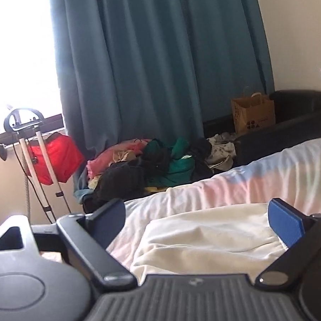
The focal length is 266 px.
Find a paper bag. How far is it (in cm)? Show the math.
Location: (252, 112)
Edge pixels: (233, 118), (274, 106)
Size in pixels = √((274 - 233)² + (118 - 106)²) = 43 px
Actual size ≈ 29.1 cm
Depth = focal length · actual size / size in pixels = 266 · 29.1 / 43 = 180.0 cm
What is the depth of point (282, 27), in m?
1.689
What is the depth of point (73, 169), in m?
1.415
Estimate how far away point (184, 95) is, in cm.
180.0
